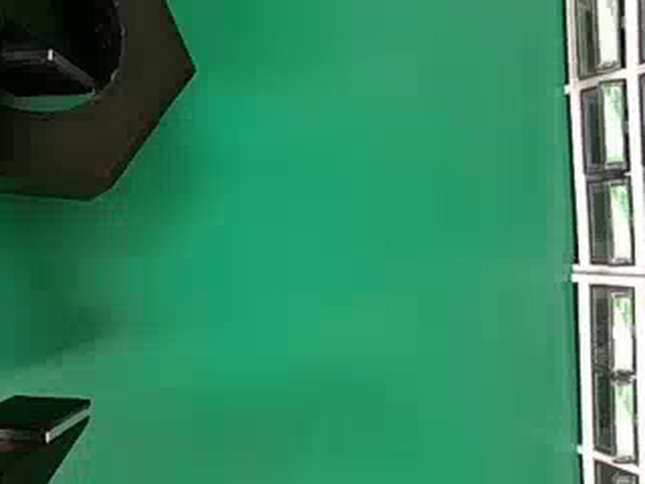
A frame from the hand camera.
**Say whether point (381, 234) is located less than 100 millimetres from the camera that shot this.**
no

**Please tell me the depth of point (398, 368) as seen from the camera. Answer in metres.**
0.271 metres

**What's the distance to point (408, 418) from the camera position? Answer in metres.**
0.277 metres

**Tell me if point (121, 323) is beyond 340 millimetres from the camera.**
no

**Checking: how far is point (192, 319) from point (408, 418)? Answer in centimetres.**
16.0 centimetres

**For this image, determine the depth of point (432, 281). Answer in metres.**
0.291 metres

